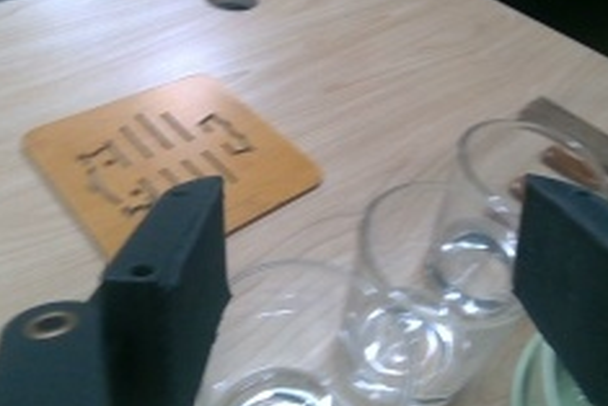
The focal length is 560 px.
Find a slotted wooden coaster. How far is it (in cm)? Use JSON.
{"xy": [177, 133], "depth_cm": 37.1}
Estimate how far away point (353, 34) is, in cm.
50.1
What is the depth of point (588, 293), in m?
0.082
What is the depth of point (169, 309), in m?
0.070
